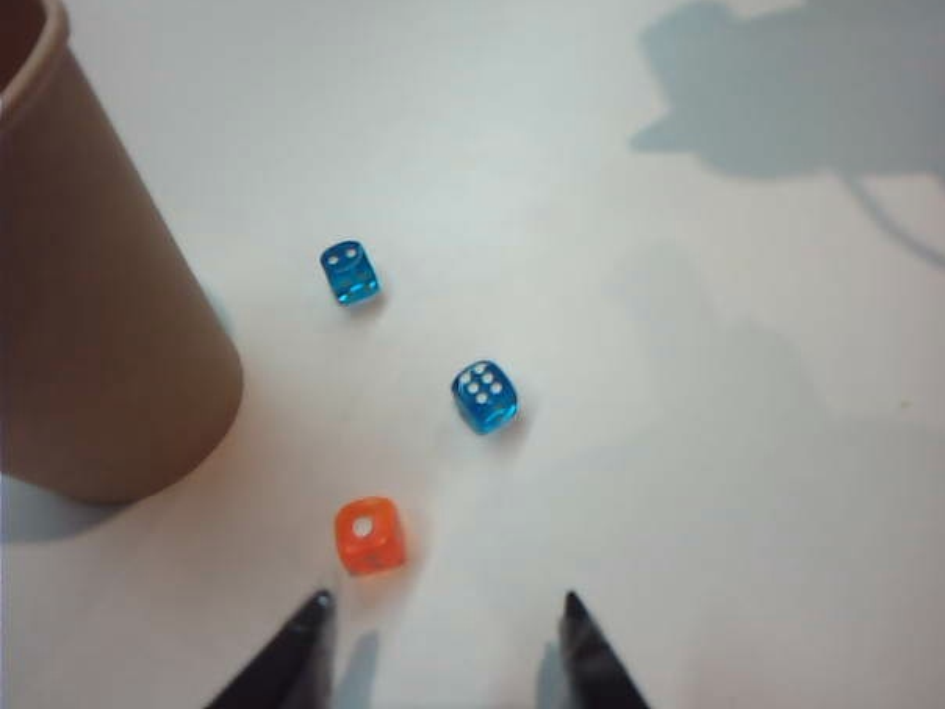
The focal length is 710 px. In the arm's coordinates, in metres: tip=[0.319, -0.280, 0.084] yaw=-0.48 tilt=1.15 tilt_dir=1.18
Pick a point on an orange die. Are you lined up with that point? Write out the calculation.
Orange die: pixel (366, 525)
Spot straight below the gripper: (512, 692)
Error right in the image ≈ -0.027 m
Error up in the image ≈ 0.028 m
Image right, in the arm's axes = (cos(yaw), sin(yaw)) = (cos(-0.48), sin(-0.48)) = (0.887, -0.462)
Image up, in the arm's axes = (-sin(yaw), cos(yaw)) = (0.462, 0.887)
Move = error right * image right + error up * image up = -0.027 * (0.887, -0.462) + 0.028 * (0.462, 0.887) = (-0.011, 0.037) m
Goal = tip + move = (0.319, -0.280) + (-0.011, 0.037) = (0.308, -0.243) m
Distance to move = sqrt((-0.011)^2 + 0.037^2) = 0.039 m
Lined up (within 0.02 m)? 0.039 >= 0.02, so no
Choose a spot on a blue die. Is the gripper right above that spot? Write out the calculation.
Blue die: pixel (485, 395)
Spot straight below the gripper: (512, 692)
Error right in the image ≈ -0.004 m
Error up in the image ≈ 0.057 m
Image right, in the arm's axes = (cos(yaw), sin(yaw)) = (cos(-0.48), sin(-0.48)) = (0.887, -0.462)
Image up, in the arm's axes = (-sin(yaw), cos(yaw)) = (0.462, 0.887)
Move = error right * image right + error up * image up = -0.004 * (0.887, -0.462) + 0.057 * (0.462, 0.887) = (0.023, 0.052) m
Goal = tip + move = (0.319, -0.280) + (0.023, 0.052) = (0.342, -0.228) m
Distance to move = sqrt(0.023^2 + 0.052^2) = 0.057 m
Lined up (within 0.02 m)? 0.057 >= 0.02, so no
